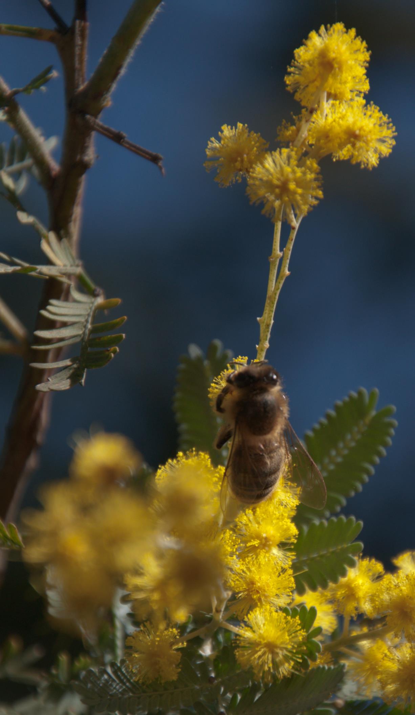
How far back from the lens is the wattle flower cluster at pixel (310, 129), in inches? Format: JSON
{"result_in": 3.1}
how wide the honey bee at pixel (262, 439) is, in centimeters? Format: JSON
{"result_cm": 0.8}
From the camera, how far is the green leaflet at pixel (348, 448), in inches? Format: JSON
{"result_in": 3.8}
